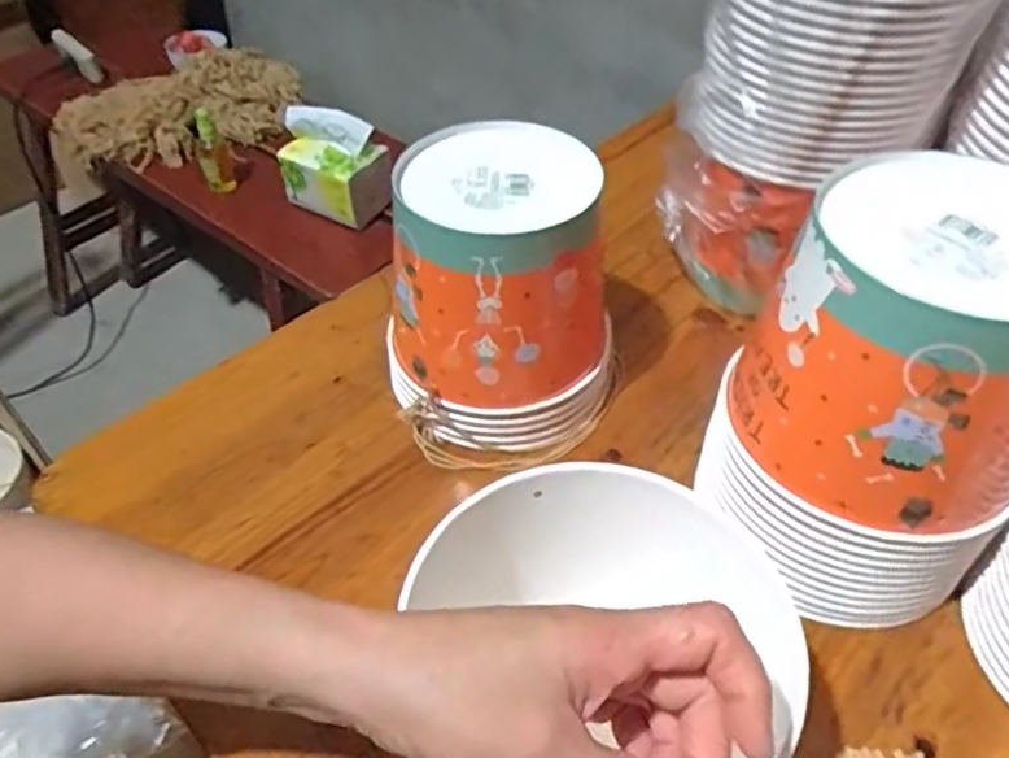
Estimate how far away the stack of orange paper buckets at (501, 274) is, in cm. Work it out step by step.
Edge pixels: (485, 121), (508, 469)
True span ≈ 24.3 cm
Span in the image = √((508 − 485)² + (469 − 121)²) = 349 px
Focal length ≈ 790 px
Distance = focal length × true span ÷ span in the image = 790 × 24.3 ÷ 349 = 55.0 cm
